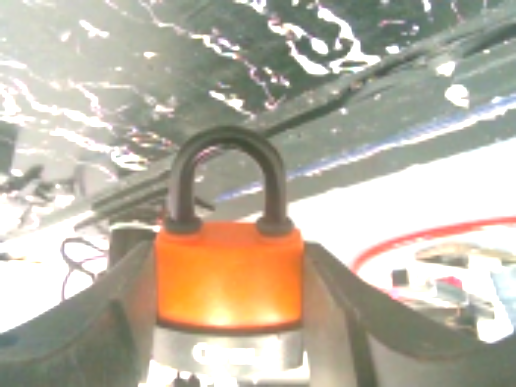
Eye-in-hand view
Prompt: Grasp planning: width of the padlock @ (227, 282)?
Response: 4.2 cm

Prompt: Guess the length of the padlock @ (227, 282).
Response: 7.1 cm

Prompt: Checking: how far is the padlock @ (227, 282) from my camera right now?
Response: 13.4 cm

